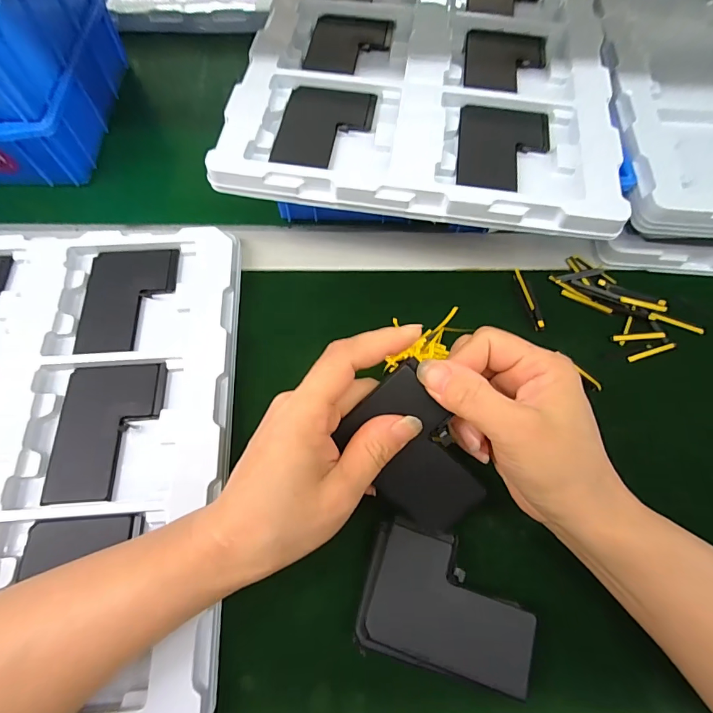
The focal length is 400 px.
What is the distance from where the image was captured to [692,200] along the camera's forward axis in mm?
289

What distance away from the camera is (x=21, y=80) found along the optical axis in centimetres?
28.8

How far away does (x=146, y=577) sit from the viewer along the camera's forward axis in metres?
0.18

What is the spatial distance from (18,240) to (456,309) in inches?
13.71

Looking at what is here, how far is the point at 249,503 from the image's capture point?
182 mm

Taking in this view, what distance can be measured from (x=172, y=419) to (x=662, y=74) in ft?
1.60

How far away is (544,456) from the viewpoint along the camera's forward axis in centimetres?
17.9

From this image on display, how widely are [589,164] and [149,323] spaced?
33.3cm

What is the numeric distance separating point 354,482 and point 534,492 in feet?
0.27

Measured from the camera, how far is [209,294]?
11.88 inches

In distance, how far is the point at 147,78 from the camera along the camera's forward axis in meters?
0.43

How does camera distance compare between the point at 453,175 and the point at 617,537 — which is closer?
the point at 617,537

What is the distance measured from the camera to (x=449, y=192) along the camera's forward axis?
0.27m

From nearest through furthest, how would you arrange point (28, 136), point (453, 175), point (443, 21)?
point (453, 175)
point (28, 136)
point (443, 21)

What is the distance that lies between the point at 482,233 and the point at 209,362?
24.8 centimetres

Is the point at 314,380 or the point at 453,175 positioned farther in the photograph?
the point at 453,175

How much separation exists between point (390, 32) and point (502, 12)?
0.352ft

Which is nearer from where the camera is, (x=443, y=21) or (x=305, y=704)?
(x=305, y=704)

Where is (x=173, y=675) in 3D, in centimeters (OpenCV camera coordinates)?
(-9.4, 16.4, 20.9)

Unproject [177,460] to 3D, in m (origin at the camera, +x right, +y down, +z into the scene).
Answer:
(-0.111, 0.065, 0.252)

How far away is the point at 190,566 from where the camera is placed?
18.0 centimetres

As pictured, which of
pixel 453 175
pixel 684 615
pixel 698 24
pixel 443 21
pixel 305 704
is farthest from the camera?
pixel 698 24

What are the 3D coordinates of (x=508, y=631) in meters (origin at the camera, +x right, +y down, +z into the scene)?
(0.083, 0.150, 0.221)
